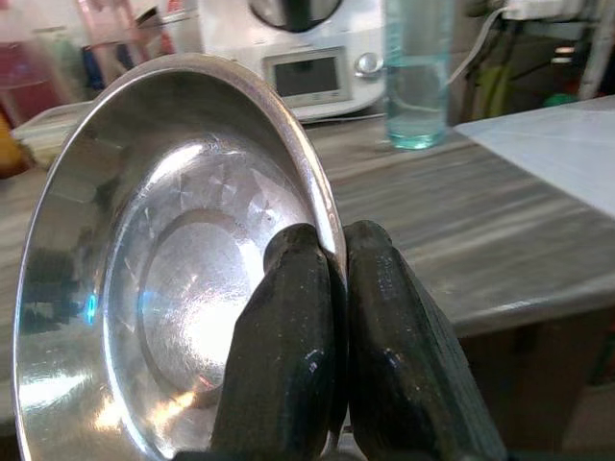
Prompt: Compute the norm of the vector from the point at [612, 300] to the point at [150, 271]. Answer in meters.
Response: ~0.262m

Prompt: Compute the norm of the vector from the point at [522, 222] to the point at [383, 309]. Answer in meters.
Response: ~0.280m

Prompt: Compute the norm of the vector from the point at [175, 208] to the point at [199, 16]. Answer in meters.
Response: ~0.521m

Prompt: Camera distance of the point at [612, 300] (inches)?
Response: Around 9.2in.

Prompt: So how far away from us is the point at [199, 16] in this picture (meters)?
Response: Estimated at 0.577m.

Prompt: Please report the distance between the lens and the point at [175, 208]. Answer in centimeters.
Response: Estimated at 16.7cm.

